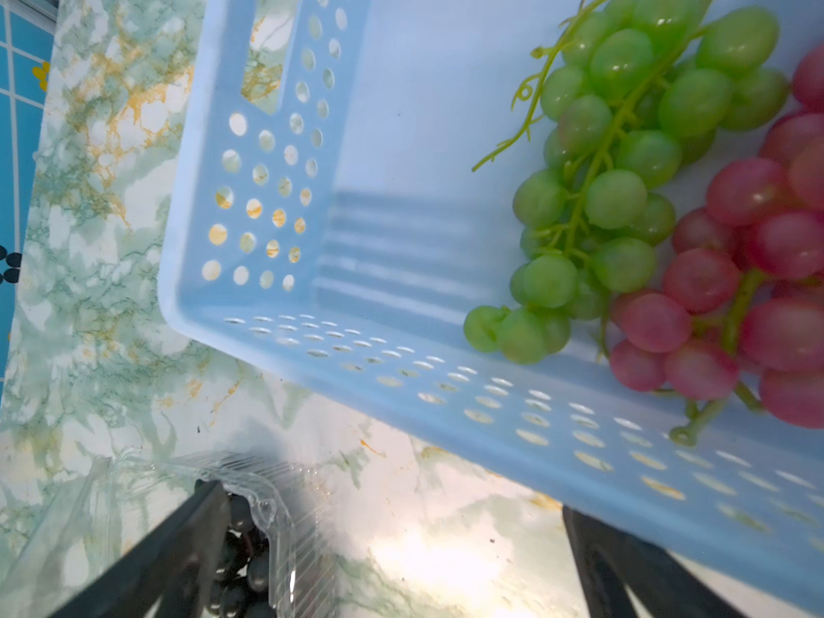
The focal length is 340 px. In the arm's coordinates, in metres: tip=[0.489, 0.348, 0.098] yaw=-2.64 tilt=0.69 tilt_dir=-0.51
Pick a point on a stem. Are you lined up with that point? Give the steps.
Stem: at (753, 277)
Spot straight below the gripper: (452, 433)
Offset right in the picture ≈ 0.101 m
Offset up in the picture ≈ 0.060 m
Picture right, in the arm's axes = (cos(yaw), sin(yaw)) = (cos(-2.64), sin(-2.64)) = (-0.877, -0.481)
Picture up, in the arm's axes = (-sin(yaw), cos(yaw)) = (0.481, -0.877)
Move = offset right · picture right + offset up · picture up = 0.101 · (-0.877, -0.481) + 0.060 · (0.481, -0.877) = (-0.060, -0.101) m
Target = tip + move = (0.489, 0.348) + (-0.060, -0.101) = (0.429, 0.247) m
Distance to move = √((-0.060)² + (-0.101)²) = 0.117 m
Lined up (within 0.02 m)? 0.117 ≥ 0.02, so no
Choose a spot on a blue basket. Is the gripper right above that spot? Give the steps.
Blue basket: at (330, 275)
Spot straight below the gripper: (452, 433)
Offset right in the picture ≈ -0.069 m
Offset up in the picture ≈ 0.076 m
Picture right, in the arm's axes = (cos(yaw), sin(yaw)) = (cos(-2.64), sin(-2.64)) = (-0.877, -0.481)
Picture up, in the arm's axes = (-sin(yaw), cos(yaw)) = (0.481, -0.877)
Move = offset right · picture right + offset up · picture up = -0.069 · (-0.877, -0.481) + 0.076 · (0.481, -0.877) = (0.097, -0.033) m
Target = tip + move = (0.489, 0.348) + (0.097, -0.033) = (0.586, 0.315) m
Distance to move = √(0.097² + (-0.033)²) = 0.102 m
Lined up (within 0.02 m)? 0.102 ≥ 0.02, so no
